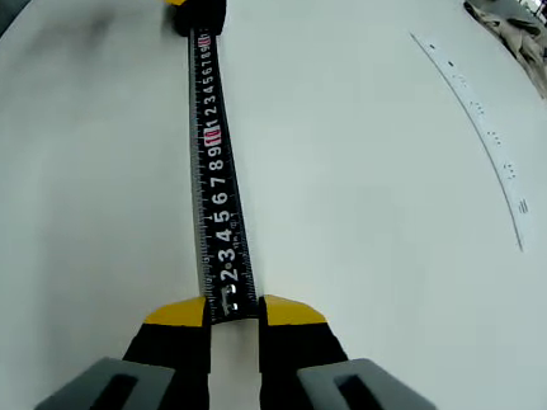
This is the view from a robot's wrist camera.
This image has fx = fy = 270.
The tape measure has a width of 2.3 centimeters.
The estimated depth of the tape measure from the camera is 12.4 centimeters.
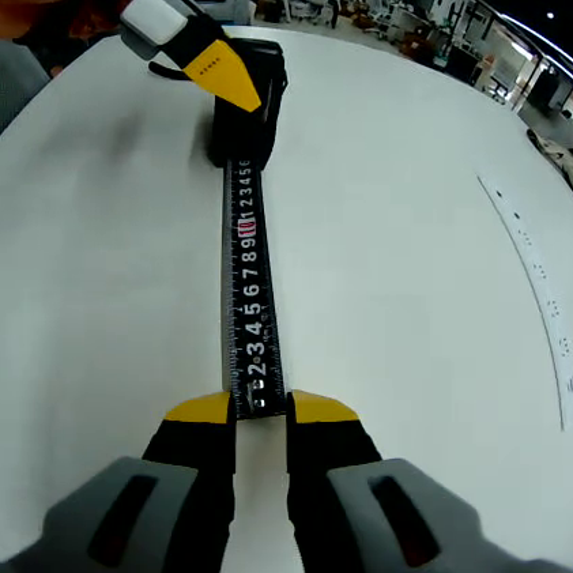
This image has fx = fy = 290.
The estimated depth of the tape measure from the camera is 13.3 centimeters.
